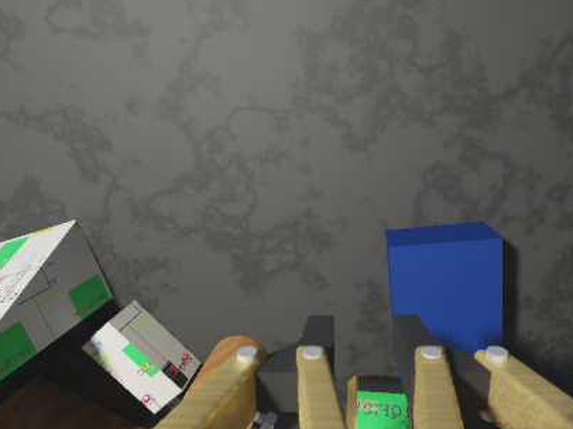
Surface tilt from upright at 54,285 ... 0 deg
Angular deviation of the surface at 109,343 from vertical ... 90 deg
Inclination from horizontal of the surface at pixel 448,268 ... 0 deg
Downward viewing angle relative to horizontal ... 73 deg
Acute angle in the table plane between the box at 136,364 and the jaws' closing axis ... 48 deg
